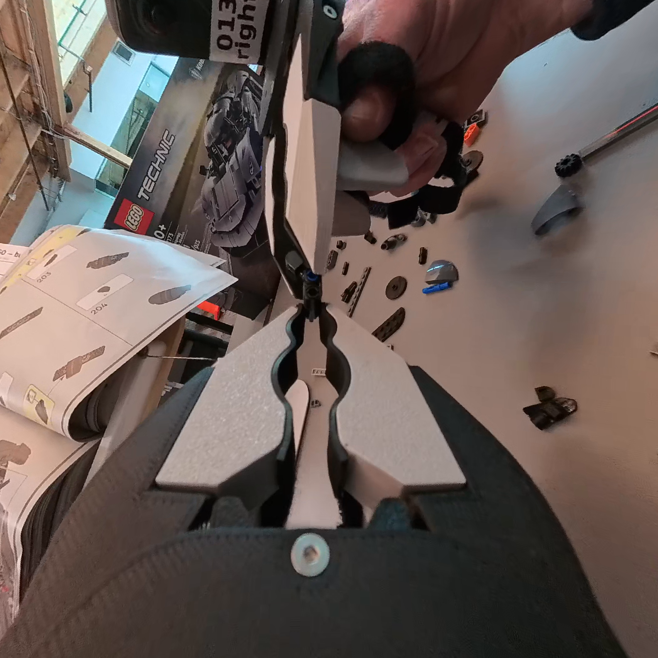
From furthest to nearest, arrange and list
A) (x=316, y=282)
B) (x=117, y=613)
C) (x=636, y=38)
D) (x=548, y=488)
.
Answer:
(x=636, y=38)
(x=548, y=488)
(x=316, y=282)
(x=117, y=613)

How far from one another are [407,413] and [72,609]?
0.071 m

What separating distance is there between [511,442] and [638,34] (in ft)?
0.884

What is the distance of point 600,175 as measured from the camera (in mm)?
201

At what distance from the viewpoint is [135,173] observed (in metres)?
0.430

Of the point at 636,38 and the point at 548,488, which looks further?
the point at 636,38

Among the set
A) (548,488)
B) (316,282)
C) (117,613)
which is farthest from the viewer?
(548,488)

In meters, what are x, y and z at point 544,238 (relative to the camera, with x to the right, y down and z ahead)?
(0.139, -0.058, 0.213)

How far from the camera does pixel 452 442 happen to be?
72 mm

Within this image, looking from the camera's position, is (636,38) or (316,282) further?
(636,38)

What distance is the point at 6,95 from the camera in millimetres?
4146

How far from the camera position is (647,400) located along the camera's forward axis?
14.9 centimetres

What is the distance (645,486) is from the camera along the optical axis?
0.455ft

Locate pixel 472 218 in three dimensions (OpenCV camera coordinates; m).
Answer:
(0.116, -0.089, 0.265)

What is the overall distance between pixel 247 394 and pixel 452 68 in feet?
0.656

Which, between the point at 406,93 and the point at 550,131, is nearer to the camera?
the point at 406,93

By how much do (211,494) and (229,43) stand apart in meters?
0.230

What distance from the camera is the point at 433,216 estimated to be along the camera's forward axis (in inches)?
11.69

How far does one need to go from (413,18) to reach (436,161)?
0.211 feet

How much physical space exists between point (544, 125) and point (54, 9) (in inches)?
267.27

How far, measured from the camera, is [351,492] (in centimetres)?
7.3

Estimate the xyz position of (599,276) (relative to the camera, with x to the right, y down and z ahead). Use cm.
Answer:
(14.9, -2.8, 18.2)

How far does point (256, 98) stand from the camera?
560 mm
